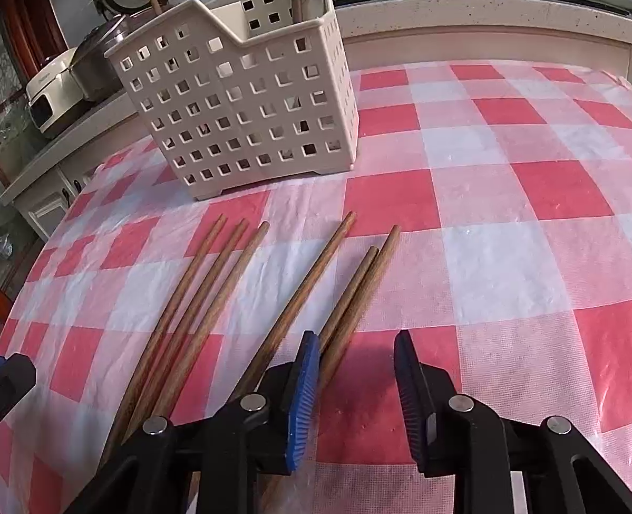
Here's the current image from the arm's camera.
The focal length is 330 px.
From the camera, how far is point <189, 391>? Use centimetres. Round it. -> 14 cm
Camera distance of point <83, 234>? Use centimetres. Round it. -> 32 cm
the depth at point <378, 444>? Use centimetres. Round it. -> 11 cm
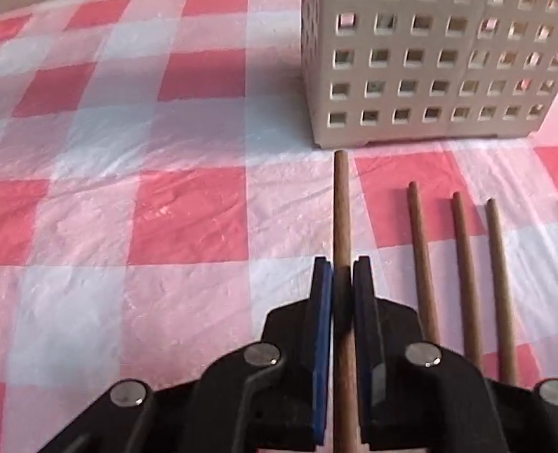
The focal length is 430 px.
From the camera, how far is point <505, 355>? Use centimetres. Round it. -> 15 cm
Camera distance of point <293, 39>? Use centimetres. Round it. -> 30 cm
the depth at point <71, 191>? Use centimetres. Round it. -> 21 cm
